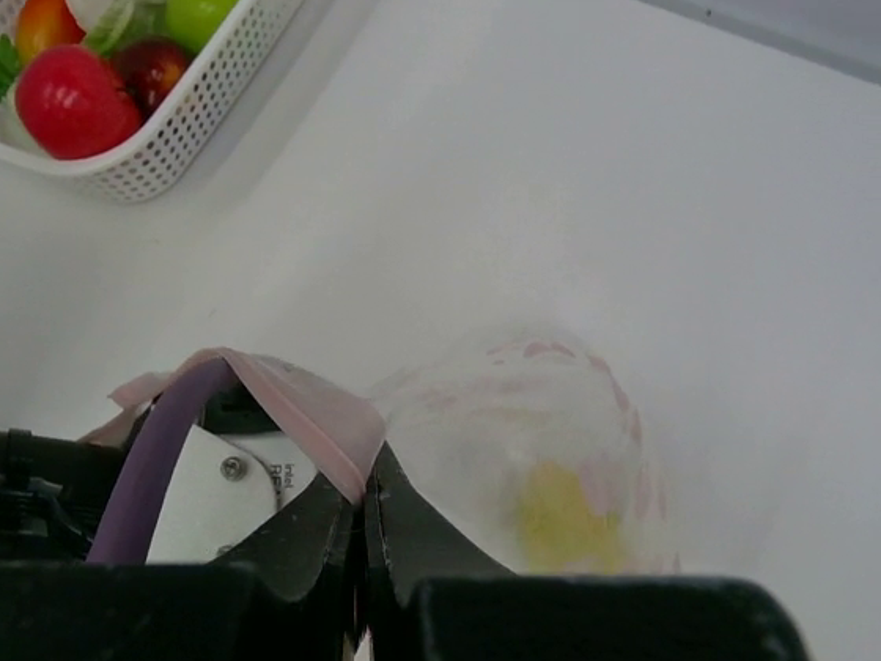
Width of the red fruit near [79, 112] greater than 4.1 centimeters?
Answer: Yes.
